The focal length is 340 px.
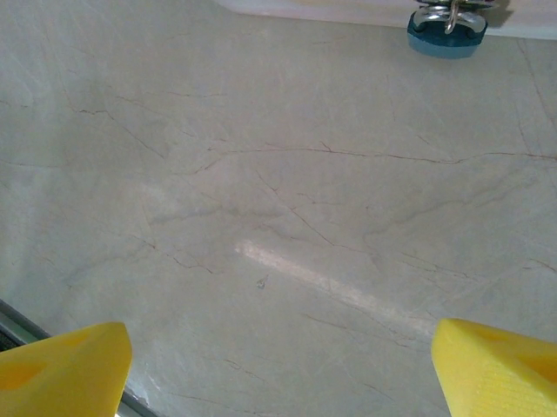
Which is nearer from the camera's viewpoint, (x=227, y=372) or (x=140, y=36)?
(x=140, y=36)

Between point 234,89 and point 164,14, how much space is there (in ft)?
0.22

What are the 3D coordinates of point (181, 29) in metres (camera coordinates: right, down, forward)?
(-0.055, -0.107, 0.201)

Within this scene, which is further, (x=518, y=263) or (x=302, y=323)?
(x=302, y=323)

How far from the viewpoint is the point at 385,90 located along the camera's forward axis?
0.528 ft

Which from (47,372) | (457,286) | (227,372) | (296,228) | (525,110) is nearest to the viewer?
(47,372)

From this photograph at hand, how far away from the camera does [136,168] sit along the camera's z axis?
240mm

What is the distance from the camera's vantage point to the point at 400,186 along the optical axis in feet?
0.55

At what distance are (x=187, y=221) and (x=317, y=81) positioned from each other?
12.3 cm

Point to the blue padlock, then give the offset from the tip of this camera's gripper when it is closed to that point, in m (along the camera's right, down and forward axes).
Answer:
(446, 33), offset (0.050, -0.088, 0.008)

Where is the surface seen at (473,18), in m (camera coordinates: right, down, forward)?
(0.058, -0.056, 0.099)

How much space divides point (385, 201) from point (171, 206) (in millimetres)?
141

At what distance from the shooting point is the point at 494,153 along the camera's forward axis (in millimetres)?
147

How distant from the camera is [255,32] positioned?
0.18 metres

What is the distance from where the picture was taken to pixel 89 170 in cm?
26.2

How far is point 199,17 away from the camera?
0.19 meters

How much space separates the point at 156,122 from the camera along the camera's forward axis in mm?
224

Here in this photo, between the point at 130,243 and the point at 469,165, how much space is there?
0.23 meters
